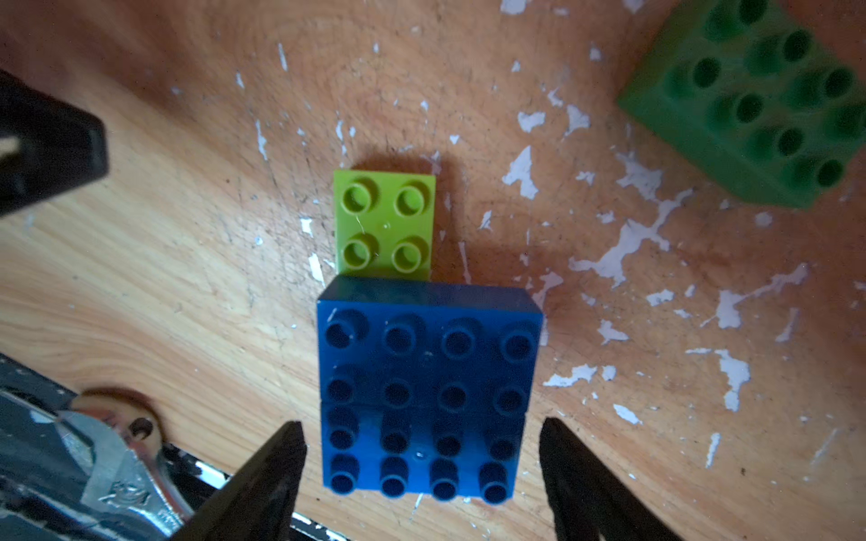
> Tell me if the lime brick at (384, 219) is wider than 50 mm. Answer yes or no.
No
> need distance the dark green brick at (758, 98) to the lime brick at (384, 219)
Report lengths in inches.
Just about 4.4 in.
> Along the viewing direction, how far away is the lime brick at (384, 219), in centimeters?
Looks like 10.1 cm.
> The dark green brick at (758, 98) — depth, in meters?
Roughly 0.085 m.
